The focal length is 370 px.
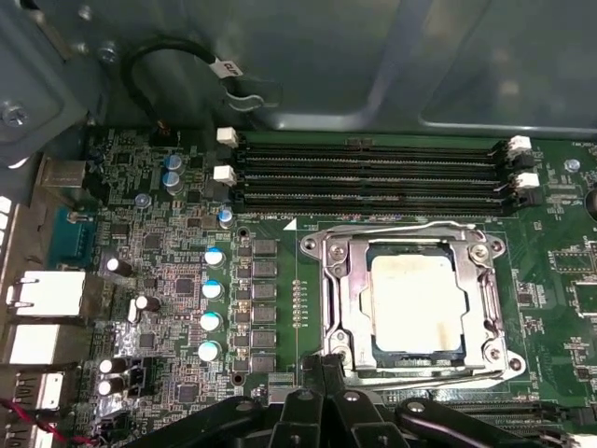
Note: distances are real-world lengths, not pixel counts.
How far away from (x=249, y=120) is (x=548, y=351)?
0.18m

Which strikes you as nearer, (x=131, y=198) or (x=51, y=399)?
(x=51, y=399)

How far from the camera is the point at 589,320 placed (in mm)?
179

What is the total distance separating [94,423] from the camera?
153 millimetres

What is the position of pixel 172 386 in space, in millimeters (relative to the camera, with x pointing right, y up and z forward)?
(-54, -69, 160)

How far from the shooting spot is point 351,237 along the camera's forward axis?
18.2 cm

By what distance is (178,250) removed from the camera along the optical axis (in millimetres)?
177

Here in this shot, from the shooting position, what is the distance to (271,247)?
0.17m

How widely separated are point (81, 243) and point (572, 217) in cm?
24.9

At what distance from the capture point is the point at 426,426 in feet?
0.32

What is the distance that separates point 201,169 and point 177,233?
0.04 m

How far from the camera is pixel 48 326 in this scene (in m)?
0.14

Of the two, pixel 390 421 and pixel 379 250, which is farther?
pixel 379 250

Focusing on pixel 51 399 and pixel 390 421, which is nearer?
pixel 390 421

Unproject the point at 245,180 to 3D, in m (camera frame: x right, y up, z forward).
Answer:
(-0.026, 0.024, 0.184)

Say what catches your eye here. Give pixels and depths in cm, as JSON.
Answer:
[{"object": "cpu", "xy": [417, 303], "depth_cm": 16.9}, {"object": "green motherboard", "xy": [159, 271], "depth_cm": 17.4}]

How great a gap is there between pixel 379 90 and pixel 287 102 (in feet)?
0.15

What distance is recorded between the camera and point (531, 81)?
6.56 inches
